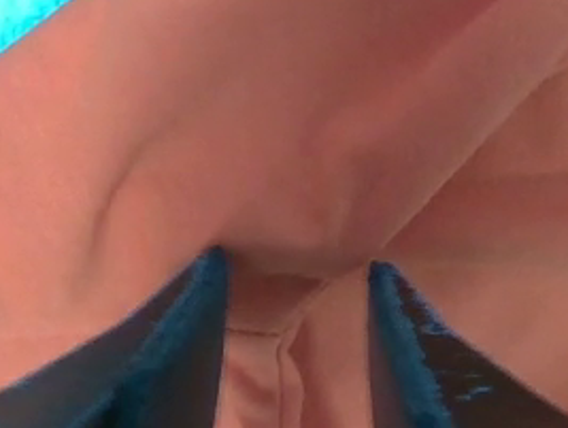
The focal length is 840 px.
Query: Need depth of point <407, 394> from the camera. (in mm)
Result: Approximately 90mm
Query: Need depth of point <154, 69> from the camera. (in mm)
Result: Approximately 143mm
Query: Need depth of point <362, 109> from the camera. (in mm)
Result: Approximately 148mm
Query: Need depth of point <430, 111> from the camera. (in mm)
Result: Approximately 144mm
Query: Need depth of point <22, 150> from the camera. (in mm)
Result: Approximately 147mm
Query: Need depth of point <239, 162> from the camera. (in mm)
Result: Approximately 151mm
